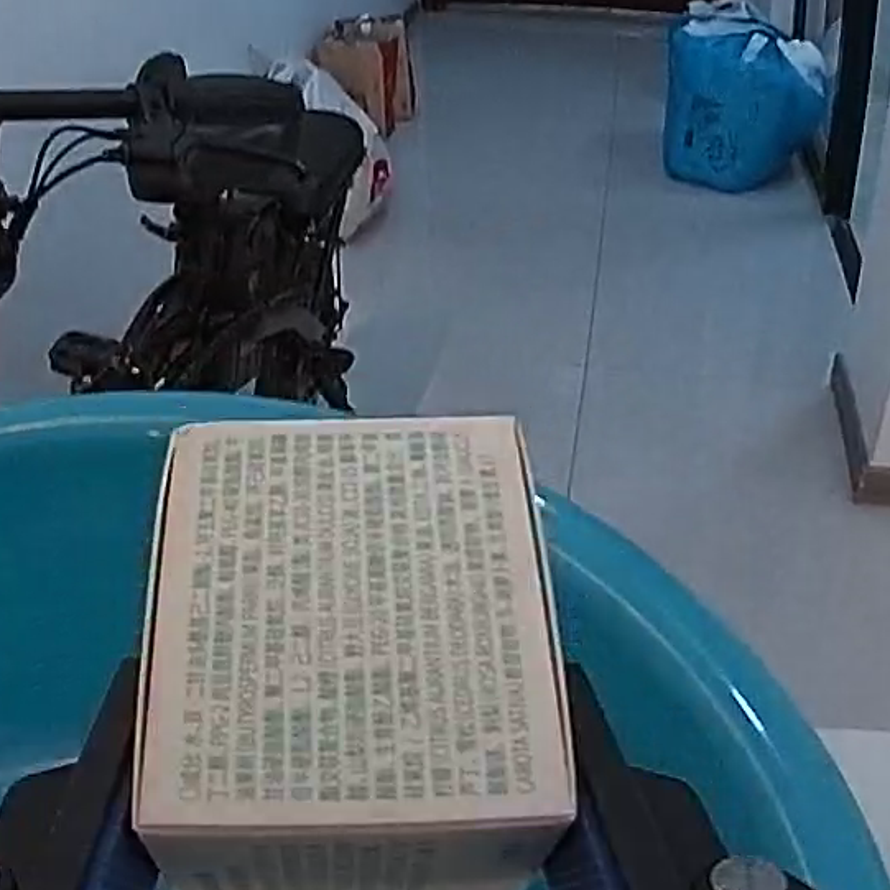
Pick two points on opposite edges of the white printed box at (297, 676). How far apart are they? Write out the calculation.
Actual span ≈ 4.0 cm
Opposite edges: (143, 676), (561, 676)
Span in the image = 561 − 143 = 418 px
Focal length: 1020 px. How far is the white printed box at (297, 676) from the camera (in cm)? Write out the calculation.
Depth = focal length × actual span / span in the image = 1020 × 4.0 / 418 = 9.8 cm
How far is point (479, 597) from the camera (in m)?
0.100
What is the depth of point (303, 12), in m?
2.459
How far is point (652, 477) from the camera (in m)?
1.488
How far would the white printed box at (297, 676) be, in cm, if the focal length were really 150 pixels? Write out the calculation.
Depth = focal length × actual span / span in the image = 150 × 4.0 / 418 = 1.4 cm
